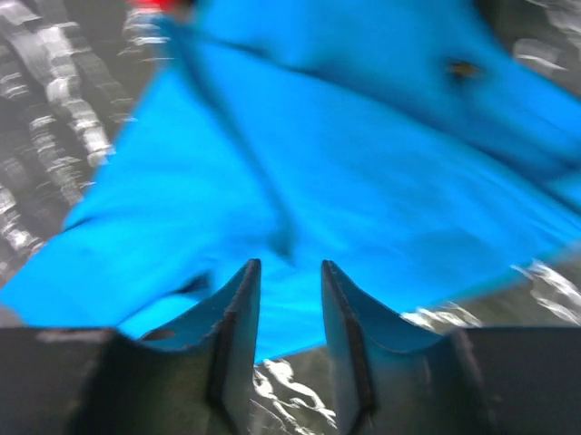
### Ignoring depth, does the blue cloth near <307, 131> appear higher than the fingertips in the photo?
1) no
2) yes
2

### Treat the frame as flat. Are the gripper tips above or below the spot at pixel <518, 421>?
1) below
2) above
2

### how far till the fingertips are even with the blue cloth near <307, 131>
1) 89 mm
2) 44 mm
1

